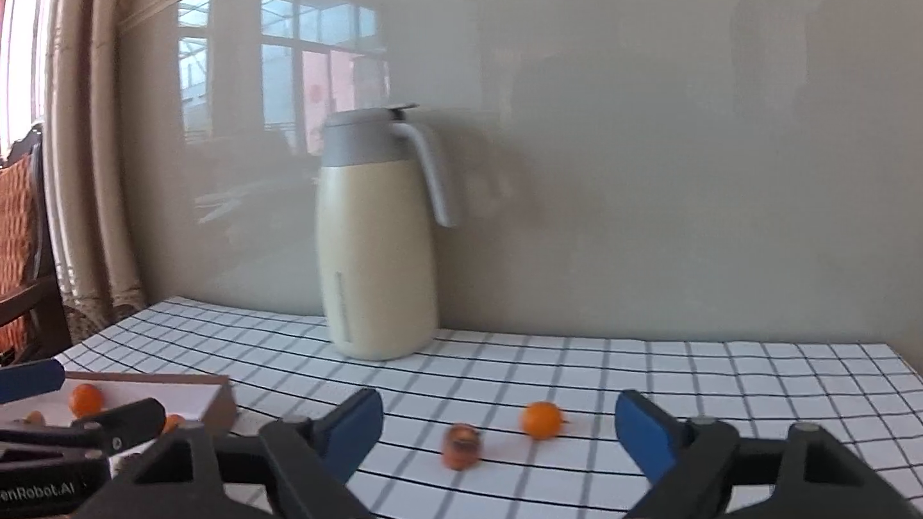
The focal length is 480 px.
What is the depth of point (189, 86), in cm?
61.9
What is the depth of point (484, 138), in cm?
53.6
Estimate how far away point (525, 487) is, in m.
0.329
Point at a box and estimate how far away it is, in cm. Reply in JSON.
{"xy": [190, 398], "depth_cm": 39.3}
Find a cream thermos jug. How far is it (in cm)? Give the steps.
Pixel: (375, 257)
Opposite edges: (384, 359), (388, 108)
Apparent span = sqrt((388 - 384)^2 + (359 - 108)^2) = 251 px
Physical span: about 27.3 cm
Depth = focal length * physical span / apparent span = 480 * 27.3 / 251 = 52.2 cm
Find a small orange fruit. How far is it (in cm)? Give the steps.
Pixel: (539, 419)
Opposite edges: (520, 420), (563, 420)
Apparent span = 563 - 520 = 43 px
Physical span: about 3.5 cm
Depth = focal length * physical span / apparent span = 480 * 3.5 / 43 = 39.1 cm
